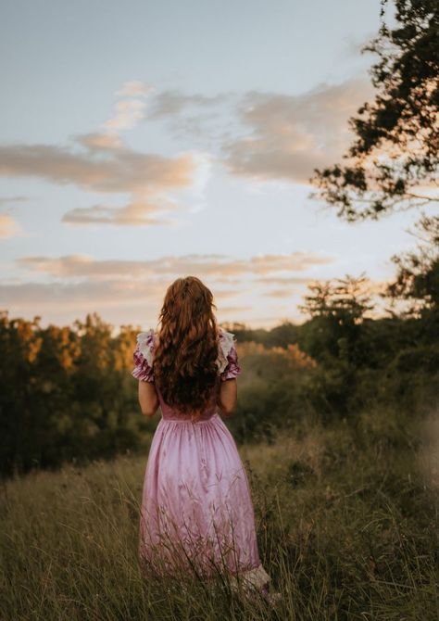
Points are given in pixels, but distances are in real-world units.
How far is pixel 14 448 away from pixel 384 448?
17528 millimetres

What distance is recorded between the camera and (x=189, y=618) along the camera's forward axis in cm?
338

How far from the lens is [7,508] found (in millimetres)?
7090

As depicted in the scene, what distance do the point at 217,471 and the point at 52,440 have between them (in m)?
20.9

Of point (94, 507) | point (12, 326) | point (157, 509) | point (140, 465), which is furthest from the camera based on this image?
point (12, 326)

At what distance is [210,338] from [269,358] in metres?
28.1

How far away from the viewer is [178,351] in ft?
13.7

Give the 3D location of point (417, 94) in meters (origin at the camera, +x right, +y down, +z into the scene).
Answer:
(2.55, -2.79, 8.43)

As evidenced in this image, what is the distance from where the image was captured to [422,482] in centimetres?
680

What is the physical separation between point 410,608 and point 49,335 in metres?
22.8

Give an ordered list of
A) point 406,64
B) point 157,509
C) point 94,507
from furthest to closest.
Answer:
point 406,64 > point 94,507 > point 157,509

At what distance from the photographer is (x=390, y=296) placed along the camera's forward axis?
35.9 ft

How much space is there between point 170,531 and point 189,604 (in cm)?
71

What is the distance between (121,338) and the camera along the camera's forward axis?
90.0 ft

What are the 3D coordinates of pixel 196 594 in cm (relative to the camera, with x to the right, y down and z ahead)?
(-12, 153, 352)

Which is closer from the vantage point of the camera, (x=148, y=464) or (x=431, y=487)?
(x=148, y=464)

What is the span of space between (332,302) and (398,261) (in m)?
1.71

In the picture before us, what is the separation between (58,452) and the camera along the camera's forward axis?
2441 centimetres

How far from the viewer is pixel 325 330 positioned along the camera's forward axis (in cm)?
1205

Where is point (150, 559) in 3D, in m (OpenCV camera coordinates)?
(-0.42, 1.53, 4.02)

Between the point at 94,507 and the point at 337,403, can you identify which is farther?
the point at 337,403

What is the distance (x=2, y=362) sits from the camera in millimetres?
23984

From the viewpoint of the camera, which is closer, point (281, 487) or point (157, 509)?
point (157, 509)
